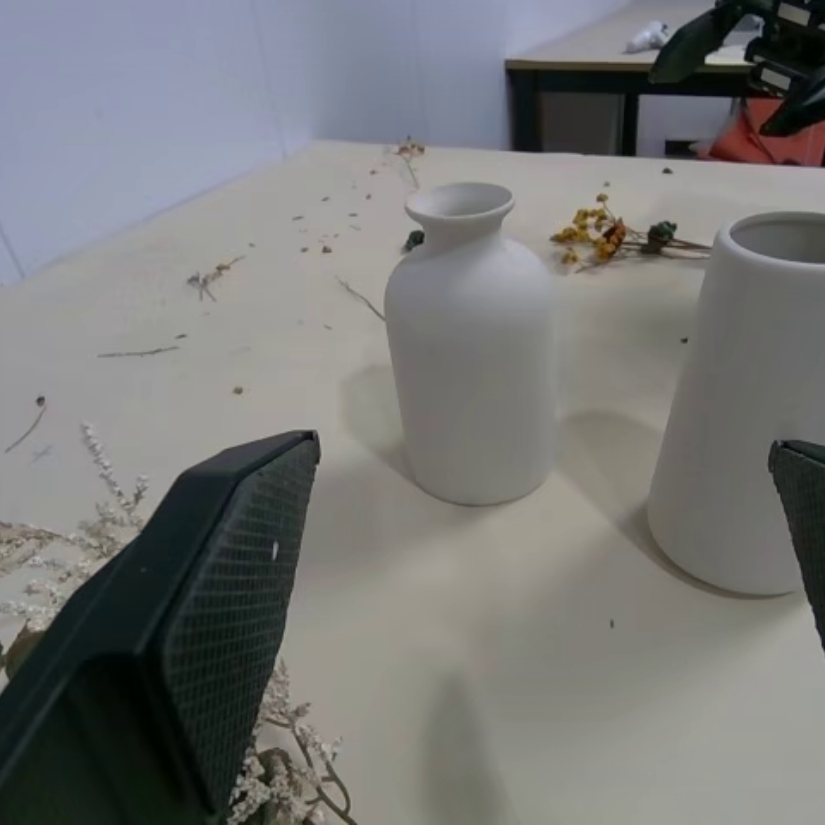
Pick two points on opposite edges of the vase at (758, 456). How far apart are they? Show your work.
Actual span ≈ 14.5 cm
Edge pixels: (724, 589), (820, 215)
Span in pixels = √((820 − 724)² + (589 − 215)²) = 386 px
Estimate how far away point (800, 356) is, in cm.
21.9
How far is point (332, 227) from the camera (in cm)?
67.2
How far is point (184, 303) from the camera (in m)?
0.543
